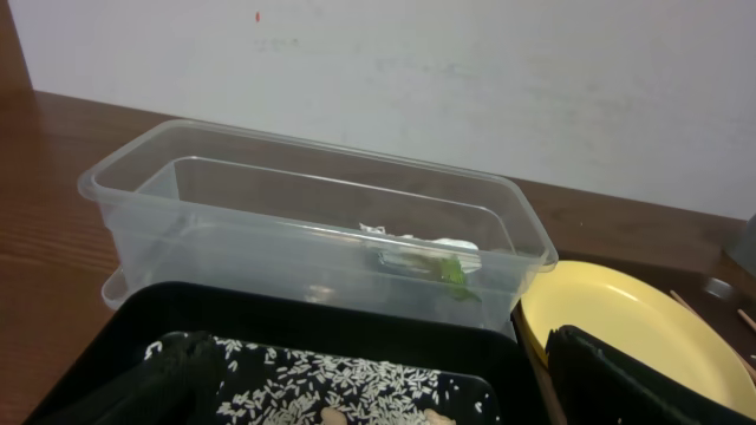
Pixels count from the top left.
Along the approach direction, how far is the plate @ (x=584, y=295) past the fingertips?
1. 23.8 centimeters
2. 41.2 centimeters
1
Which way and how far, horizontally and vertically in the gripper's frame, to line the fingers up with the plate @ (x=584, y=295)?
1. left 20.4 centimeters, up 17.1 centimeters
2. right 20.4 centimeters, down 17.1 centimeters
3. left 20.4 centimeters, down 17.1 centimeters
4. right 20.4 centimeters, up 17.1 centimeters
2
